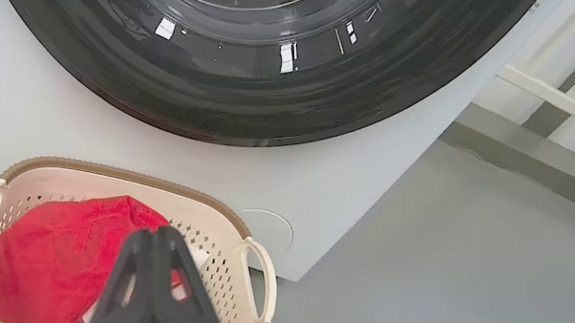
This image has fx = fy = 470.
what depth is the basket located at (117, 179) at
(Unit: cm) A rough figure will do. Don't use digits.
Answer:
forty-eight centimetres
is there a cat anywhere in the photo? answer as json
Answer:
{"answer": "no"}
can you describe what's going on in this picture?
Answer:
a white appliance with a big dark round door, likely a washing machine, fills the top of the view. in front of it is a pale laundry-style basket with holes and a handle, holding some bright fabric. the floor is plain grey and part of a dark gripper shows at the bottom.
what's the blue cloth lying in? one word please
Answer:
basket (the cloth is red, though)
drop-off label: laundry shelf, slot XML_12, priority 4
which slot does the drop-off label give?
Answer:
the label gives slot XML_12.
